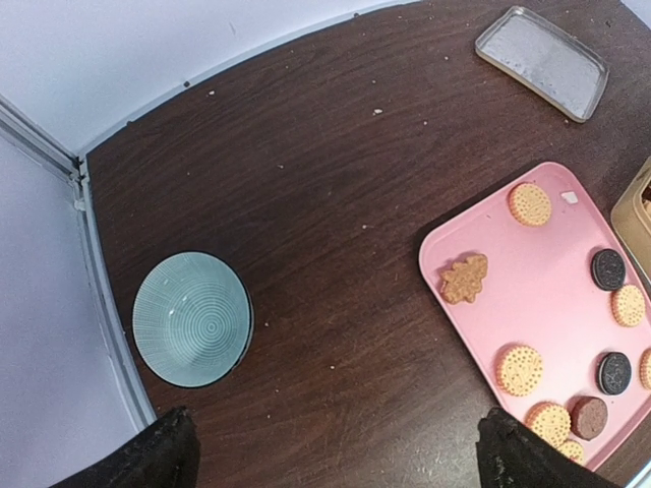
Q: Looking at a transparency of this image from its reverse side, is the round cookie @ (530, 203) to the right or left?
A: Left
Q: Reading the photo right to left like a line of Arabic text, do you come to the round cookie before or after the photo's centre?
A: Before
